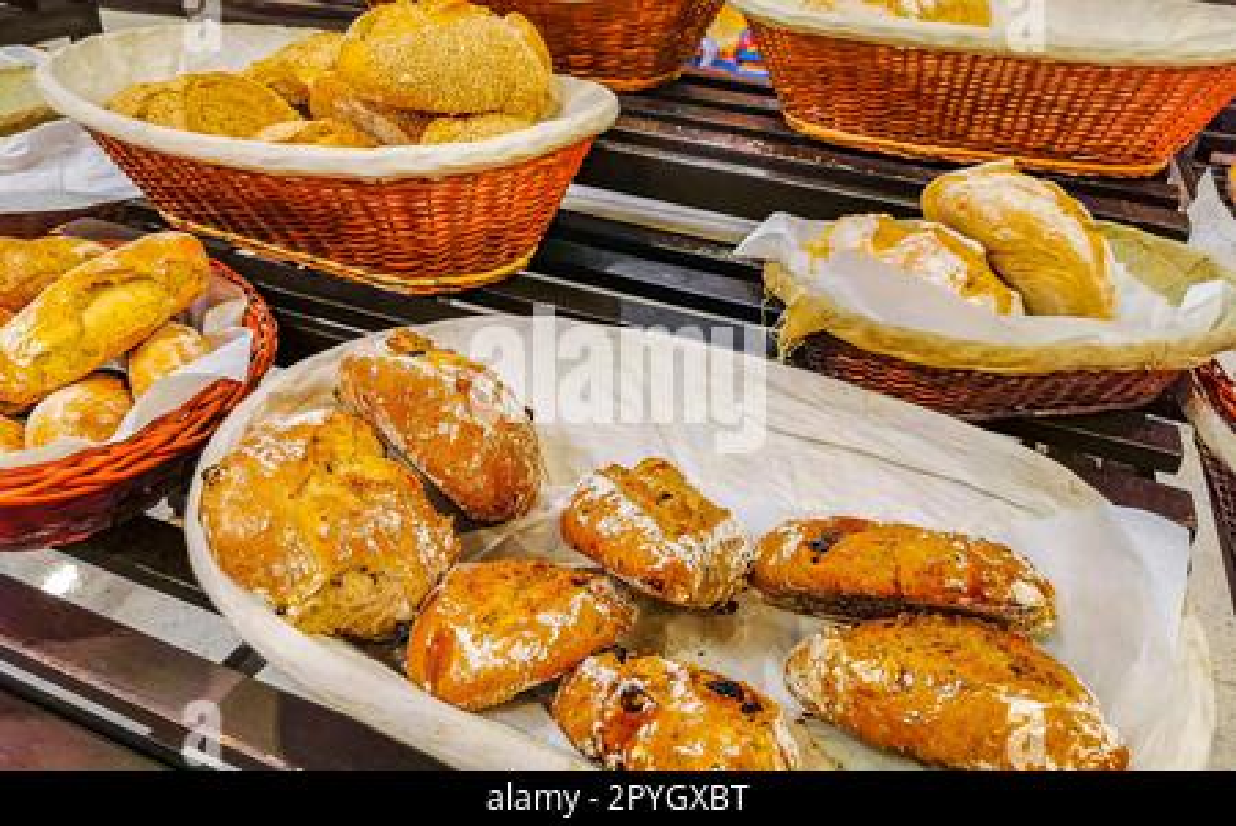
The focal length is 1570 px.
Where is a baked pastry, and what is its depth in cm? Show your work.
Position in the image: (954, 695)
Opposite edges: (789, 657), (1127, 750)
Size in pixels = √((1127 − 789)² + (750 − 657)²) = 351 px
Real size ≈ 17.2 cm
Distance = focal length × real size ÷ size in pixels = 1570 × 17.2 ÷ 351 = 76.9 cm
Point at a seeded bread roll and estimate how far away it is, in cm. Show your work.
Position in the image: (671, 717)
Opposite edges: (556, 698), (795, 745)
Size in pixels = √((795 − 556)² + (745 − 698)²) = 244 px
Real size ≈ 11.7 cm
Distance = focal length × real size ÷ size in pixels = 1570 × 11.7 ÷ 244 = 75.3 cm
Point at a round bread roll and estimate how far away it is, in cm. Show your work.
Position in the image: (81, 413)
Opposite edges: (26, 434), (127, 393)
Size in pixels = √((127 − 26)² + (434 − 393)²) = 109 px
Real size ≈ 6.4 cm
Distance = focal length × real size ÷ size in pixels = 1570 × 6.4 ÷ 109 = 92.2 cm
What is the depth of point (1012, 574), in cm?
82.1
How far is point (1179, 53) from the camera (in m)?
1.108
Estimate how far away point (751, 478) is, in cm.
96.8
